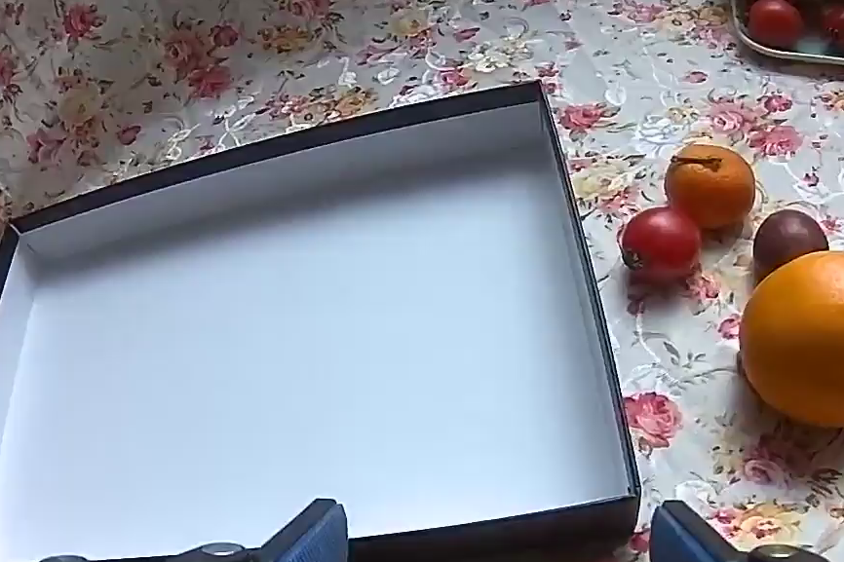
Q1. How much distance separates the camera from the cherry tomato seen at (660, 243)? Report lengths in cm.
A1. 29.9 cm

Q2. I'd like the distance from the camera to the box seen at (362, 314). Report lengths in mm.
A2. 326 mm

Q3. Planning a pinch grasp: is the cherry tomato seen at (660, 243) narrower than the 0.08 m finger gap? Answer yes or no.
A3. yes

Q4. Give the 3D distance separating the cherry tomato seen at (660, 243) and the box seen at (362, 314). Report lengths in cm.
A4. 13.5 cm

